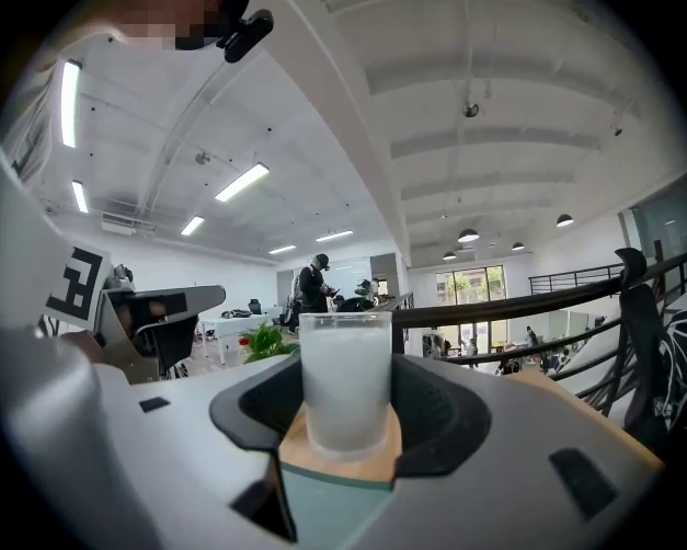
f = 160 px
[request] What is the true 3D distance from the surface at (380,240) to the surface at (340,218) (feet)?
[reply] roughly 5.4 ft
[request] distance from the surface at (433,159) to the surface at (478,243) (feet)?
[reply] roughly 16.3 ft
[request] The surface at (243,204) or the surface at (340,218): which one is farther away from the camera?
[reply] the surface at (340,218)
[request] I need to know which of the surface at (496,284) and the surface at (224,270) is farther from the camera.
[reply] the surface at (496,284)
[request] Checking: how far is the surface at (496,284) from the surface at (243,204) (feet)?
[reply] roughly 35.2 ft
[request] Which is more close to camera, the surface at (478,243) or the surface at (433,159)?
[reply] the surface at (433,159)
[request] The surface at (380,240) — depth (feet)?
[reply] roughly 19.1 ft
